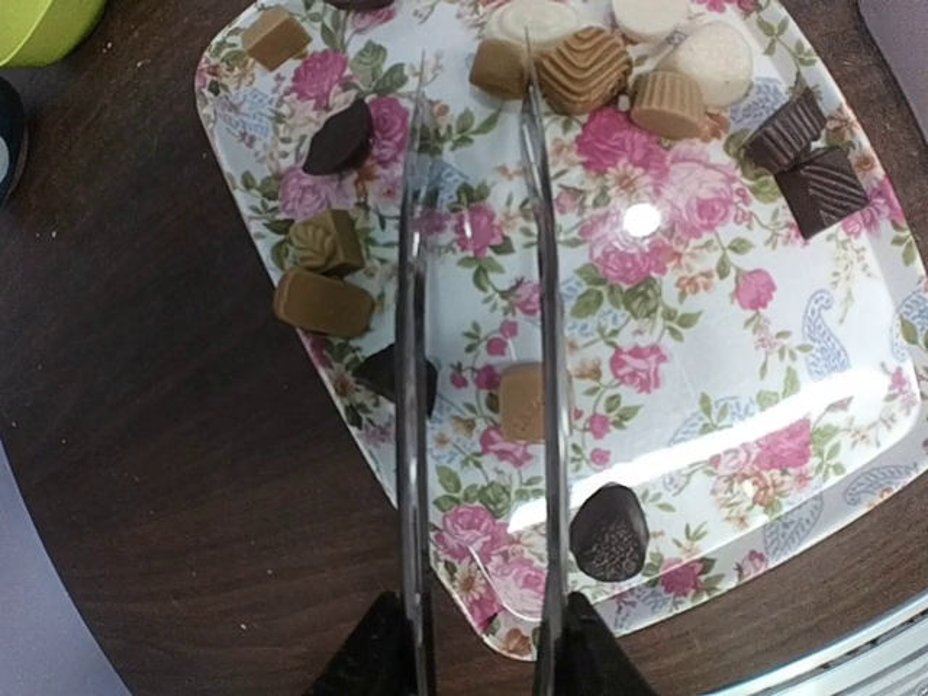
> In the camera image, which side of the gripper is the tan chocolate at (313, 303) on: left or right?
Left.
> Which way along the image's horizontal axis does the white chocolate at (717, 57) need to go to meet the tan chocolate at (313, 303)? Reply with left or right.
Left.
> Name the horizontal side of the gripper, as seen in the picture, where the floral tray at (748, 361) is.
Right.
> Does a forward translation of 6 centimeters leave the gripper's fingertips short of the point level with the tan chocolate at (313, 303)?
Yep.
